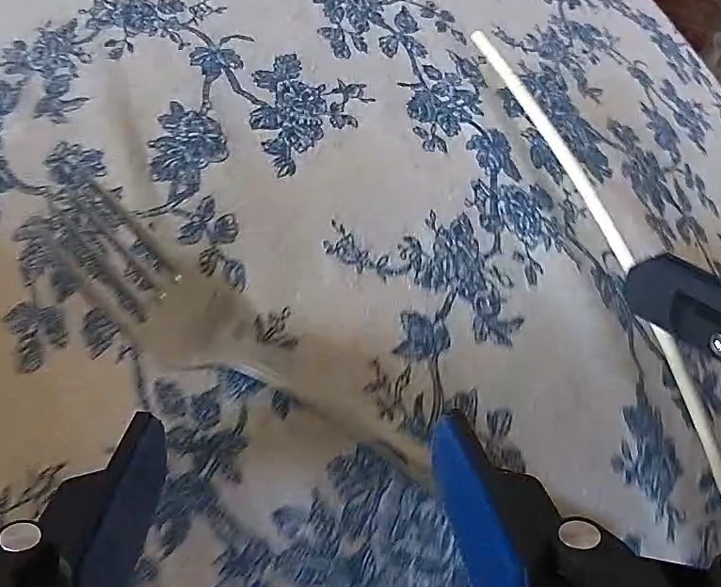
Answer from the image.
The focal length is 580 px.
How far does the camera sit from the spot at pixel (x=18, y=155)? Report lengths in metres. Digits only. 0.149
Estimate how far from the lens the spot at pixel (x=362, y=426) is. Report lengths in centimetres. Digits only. 14.5
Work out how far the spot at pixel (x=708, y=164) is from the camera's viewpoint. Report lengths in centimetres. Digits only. 26.2
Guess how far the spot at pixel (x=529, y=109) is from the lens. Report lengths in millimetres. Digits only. 222
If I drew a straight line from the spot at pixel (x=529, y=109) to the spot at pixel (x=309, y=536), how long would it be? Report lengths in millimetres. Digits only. 180
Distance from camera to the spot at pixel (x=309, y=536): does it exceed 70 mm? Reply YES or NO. YES
